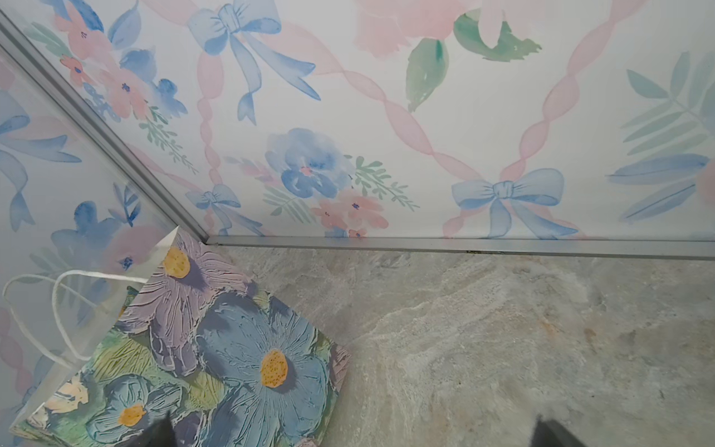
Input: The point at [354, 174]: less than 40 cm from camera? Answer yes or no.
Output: No.
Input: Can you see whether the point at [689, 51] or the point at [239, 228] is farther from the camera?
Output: point at [239, 228]
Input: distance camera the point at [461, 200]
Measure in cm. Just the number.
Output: 55.5
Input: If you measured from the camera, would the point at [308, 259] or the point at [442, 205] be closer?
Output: point at [442, 205]
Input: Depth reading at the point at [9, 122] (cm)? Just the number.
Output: 60.6
